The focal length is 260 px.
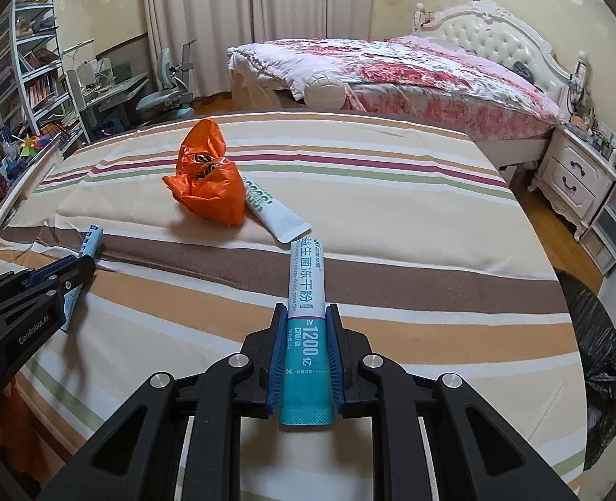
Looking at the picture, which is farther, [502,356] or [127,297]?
[127,297]

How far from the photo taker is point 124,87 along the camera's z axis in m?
1.273

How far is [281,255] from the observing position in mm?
159

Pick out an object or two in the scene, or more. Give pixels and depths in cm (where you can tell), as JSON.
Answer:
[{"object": "crumpled orange plastic bag", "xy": [208, 180], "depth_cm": 16.0}, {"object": "large number", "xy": [310, 341], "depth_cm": 9.8}, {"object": "black plastic sack", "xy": [599, 355]}]

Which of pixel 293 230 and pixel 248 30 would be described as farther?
pixel 248 30

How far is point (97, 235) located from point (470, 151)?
0.396 metres

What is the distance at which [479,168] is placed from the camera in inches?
8.90

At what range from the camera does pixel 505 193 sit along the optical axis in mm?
199

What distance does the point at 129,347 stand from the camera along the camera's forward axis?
11.7cm

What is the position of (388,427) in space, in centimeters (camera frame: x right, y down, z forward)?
(1.8, 4.0, 4.6)

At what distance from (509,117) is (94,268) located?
129.9cm

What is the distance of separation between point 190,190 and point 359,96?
52.8 cm

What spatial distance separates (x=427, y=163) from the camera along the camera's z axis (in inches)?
8.93

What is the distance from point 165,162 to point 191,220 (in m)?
0.128

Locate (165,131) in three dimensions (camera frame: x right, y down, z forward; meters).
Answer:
(-0.220, -0.183, 0.323)

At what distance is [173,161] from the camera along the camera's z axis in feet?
0.820

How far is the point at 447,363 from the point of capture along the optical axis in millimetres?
109

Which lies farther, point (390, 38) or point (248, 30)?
point (390, 38)
